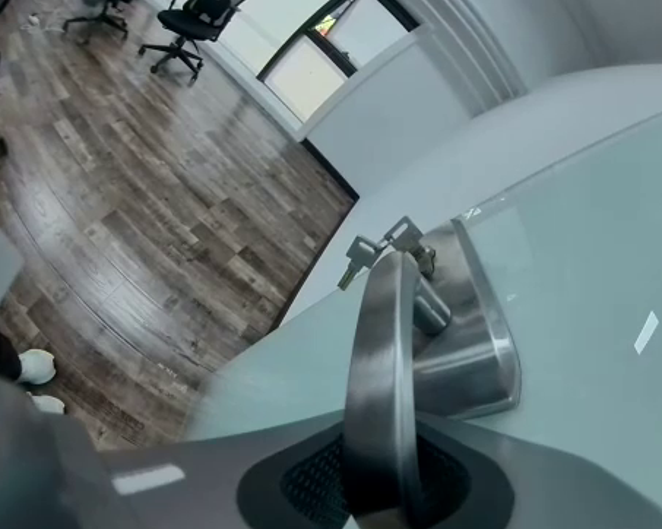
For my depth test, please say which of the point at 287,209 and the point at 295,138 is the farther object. The point at 295,138.
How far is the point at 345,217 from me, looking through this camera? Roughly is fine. 7 feet.
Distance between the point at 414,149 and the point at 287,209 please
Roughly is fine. 4 feet.
